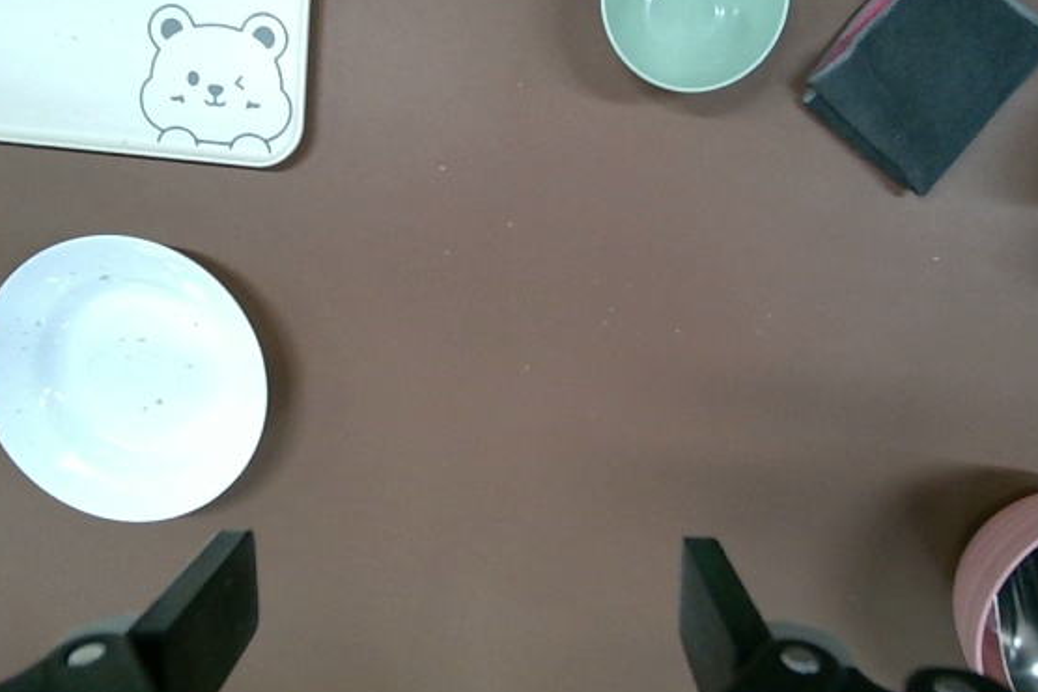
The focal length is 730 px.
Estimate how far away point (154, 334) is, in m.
0.57
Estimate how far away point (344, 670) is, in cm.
61.1
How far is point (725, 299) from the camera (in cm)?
54.5
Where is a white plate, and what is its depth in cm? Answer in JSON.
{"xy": [126, 381], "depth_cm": 57.5}
